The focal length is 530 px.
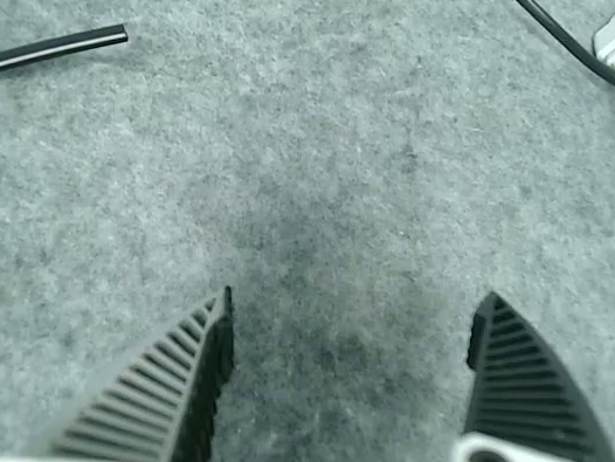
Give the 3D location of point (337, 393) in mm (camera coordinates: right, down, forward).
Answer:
(9, 49, 160)

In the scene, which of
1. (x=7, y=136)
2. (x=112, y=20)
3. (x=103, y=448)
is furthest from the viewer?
(x=112, y=20)

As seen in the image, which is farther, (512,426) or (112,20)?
(112,20)

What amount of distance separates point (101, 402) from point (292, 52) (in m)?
0.147

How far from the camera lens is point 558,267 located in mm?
215

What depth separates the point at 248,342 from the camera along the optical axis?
154 mm

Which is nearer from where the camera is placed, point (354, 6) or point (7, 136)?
point (7, 136)

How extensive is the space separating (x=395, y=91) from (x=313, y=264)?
84mm

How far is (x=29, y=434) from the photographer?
125 mm

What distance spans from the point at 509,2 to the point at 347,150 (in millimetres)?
139

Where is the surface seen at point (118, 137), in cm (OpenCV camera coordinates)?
(-5.7, -2.8, 15.6)

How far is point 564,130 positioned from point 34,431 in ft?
0.779

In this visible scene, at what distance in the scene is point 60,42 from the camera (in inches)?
5.84

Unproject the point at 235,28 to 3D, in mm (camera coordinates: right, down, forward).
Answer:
(-26, -73, 187)

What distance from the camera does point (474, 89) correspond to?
0.230 metres

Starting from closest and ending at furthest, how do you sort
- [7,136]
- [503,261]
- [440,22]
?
[7,136] < [503,261] < [440,22]

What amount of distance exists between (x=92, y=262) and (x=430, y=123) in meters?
0.138

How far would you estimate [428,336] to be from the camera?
179 mm

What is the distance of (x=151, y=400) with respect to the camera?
0.288 ft

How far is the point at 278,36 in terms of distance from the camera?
195 millimetres

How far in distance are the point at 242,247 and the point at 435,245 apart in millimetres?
72

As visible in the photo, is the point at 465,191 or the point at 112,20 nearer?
the point at 112,20

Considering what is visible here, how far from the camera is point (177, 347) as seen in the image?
100 mm
